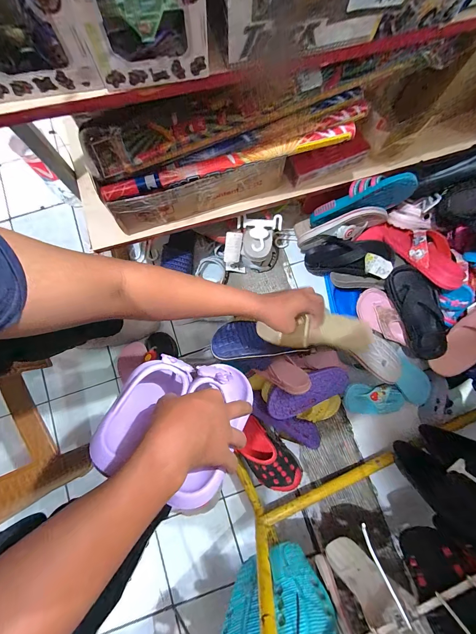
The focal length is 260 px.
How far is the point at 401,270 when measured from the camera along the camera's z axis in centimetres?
57.1

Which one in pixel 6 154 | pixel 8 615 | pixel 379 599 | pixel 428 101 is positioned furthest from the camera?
pixel 6 154

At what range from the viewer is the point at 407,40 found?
12.90 inches

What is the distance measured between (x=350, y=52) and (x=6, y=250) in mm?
442

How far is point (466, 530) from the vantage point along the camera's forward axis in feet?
1.364

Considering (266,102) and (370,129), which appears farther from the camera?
(370,129)

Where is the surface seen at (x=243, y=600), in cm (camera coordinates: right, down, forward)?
(1.1, 50.9, 46.9)

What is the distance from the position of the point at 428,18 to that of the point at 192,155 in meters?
0.360

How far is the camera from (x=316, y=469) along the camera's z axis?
69.6 centimetres

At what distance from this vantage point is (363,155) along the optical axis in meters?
0.579

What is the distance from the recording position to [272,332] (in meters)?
0.550

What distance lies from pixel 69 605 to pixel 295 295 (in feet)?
1.466

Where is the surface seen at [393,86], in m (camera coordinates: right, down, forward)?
(0.303, -0.448, 0.508)

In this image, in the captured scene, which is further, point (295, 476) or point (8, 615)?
point (295, 476)

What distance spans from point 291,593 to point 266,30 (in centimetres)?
80.0

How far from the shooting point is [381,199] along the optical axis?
0.587 metres

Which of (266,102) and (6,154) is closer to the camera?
(266,102)

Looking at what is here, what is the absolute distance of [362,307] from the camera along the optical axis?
66.0 centimetres

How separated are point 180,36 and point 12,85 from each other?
0.179 m

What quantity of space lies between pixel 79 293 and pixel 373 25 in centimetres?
44.8

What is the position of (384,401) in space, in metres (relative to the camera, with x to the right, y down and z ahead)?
(0.353, 0.204, 0.630)

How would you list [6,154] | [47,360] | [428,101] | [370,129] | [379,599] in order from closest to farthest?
[379,599] → [428,101] → [370,129] → [47,360] → [6,154]

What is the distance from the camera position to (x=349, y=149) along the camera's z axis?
560 millimetres
